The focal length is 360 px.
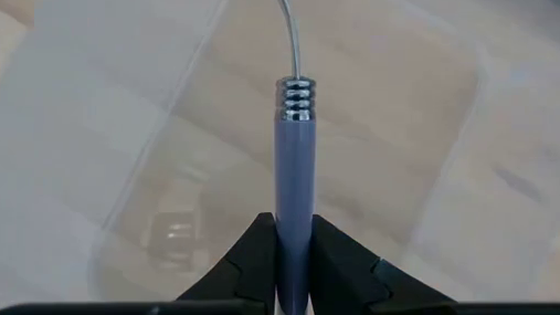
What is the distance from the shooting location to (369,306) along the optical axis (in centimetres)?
6.1

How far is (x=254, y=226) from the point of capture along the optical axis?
0.095m

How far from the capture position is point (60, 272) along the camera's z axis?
5.63 inches

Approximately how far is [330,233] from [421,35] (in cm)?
11.3

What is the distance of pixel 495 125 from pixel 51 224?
0.196 m

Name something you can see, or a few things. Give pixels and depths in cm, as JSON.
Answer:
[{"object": "lavender-blue handle", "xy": [292, 174], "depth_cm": 8.5}, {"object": "ringed collar", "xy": [293, 96], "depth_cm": 8.3}]

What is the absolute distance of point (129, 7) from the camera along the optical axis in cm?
15.3

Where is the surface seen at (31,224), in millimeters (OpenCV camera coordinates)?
(-105, 28, 143)

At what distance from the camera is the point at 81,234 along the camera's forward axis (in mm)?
145

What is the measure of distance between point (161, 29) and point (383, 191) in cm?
11.9

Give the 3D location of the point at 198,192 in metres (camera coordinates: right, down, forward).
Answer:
(-0.034, 0.015, 0.148)

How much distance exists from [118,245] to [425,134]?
13.9 cm

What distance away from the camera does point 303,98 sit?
8.3 centimetres

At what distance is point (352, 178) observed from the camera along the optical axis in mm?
154

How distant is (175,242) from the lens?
14.6 centimetres
